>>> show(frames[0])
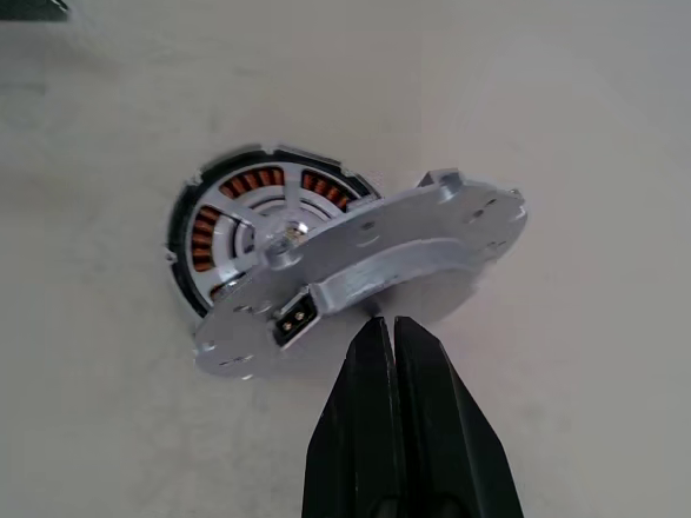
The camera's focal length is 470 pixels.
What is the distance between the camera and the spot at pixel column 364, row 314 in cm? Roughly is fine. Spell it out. eleven centimetres
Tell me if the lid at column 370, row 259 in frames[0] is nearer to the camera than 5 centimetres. no
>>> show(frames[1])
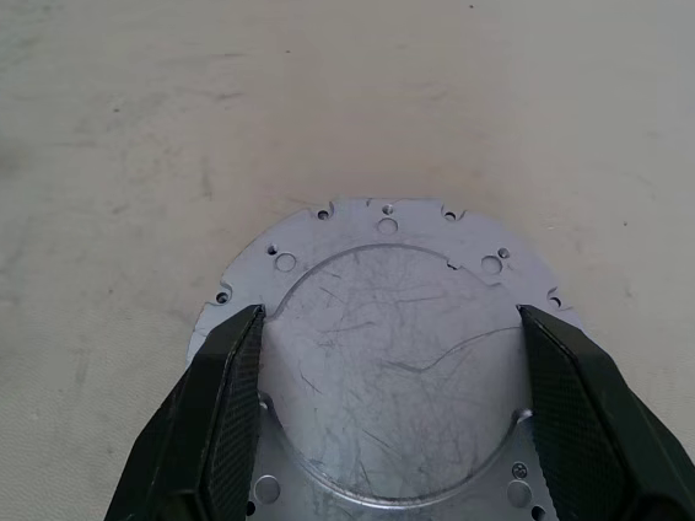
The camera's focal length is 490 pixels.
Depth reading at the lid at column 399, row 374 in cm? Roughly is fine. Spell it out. ten centimetres
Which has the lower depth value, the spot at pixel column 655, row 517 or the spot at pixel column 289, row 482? the spot at pixel column 655, row 517
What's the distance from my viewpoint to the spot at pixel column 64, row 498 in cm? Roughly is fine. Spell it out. twelve centimetres
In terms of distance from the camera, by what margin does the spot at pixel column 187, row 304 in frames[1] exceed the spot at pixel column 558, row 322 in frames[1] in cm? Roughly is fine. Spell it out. four centimetres
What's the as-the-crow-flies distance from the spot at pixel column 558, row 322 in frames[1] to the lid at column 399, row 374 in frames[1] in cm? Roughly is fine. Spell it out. three centimetres
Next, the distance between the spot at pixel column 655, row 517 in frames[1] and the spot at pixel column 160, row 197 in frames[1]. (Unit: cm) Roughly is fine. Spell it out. fifteen centimetres
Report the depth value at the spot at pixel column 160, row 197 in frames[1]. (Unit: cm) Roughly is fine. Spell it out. sixteen centimetres
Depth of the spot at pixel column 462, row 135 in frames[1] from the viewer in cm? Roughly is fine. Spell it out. eighteen centimetres
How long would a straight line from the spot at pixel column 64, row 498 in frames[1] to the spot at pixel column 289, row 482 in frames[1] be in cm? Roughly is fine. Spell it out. seven centimetres
